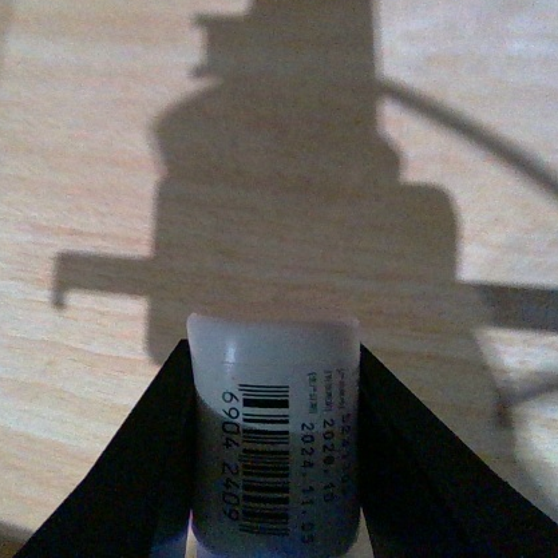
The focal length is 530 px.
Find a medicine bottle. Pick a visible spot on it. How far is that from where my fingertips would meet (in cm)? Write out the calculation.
Where the fingertips would meet: at (265, 363), depth: about 10.0 cm
Medicine bottle: at (273, 451), depth: about 7.9 cm
Forward = object depth - fingertip depth = 7.9 - 10.0 = -2.1 cm
Right of the fingertips: about -0.1 cm
Down from the fingertips: about 0.8 cm
Total distance = sqrt(forward^2 + right^2 + down^2) = sqrt((-2.1)^2 + (-0.1)^2 + 0.8^2) = 2.2 cm
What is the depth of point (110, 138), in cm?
20.9
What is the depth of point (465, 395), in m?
0.17
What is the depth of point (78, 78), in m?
0.22
